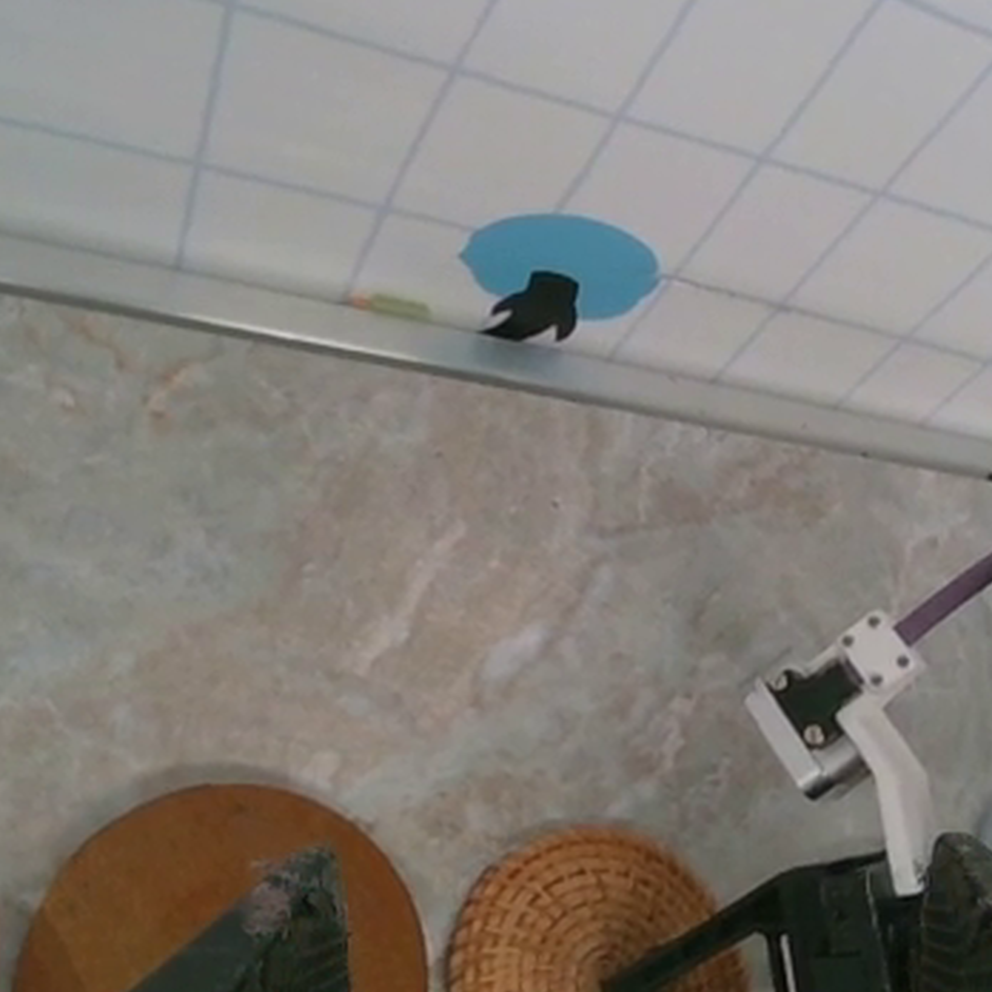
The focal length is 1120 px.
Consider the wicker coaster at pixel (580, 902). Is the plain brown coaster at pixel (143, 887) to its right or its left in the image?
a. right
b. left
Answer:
b
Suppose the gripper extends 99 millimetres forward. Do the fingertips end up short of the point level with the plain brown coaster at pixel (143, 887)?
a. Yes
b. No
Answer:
a
